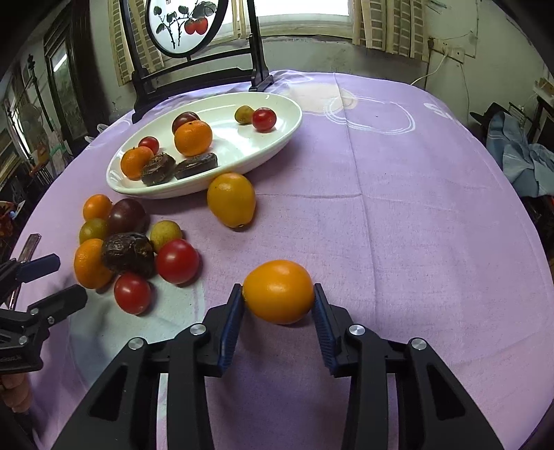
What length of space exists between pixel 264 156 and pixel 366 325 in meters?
0.15

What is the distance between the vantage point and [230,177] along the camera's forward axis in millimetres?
149

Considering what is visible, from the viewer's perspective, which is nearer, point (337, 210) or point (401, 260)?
point (401, 260)

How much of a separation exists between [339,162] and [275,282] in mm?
153

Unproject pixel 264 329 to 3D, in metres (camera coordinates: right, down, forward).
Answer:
(-0.008, 0.055, 0.117)

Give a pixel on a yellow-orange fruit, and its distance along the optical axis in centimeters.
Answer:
(231,199), 14.6 centimeters

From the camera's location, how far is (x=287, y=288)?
9.9cm

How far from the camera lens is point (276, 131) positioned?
0.24m

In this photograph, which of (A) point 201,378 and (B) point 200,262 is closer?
(A) point 201,378

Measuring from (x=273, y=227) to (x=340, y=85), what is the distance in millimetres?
381

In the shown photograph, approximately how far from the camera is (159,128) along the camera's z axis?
278 millimetres

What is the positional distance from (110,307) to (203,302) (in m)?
0.09

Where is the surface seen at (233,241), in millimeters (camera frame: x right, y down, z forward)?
(-33, 5, 157)

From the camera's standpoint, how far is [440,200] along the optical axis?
160mm

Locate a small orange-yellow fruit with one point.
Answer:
(279,291)

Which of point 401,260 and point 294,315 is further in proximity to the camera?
point 401,260

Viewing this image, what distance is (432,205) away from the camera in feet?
0.52

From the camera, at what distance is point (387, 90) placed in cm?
34.0

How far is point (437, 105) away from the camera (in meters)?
0.31
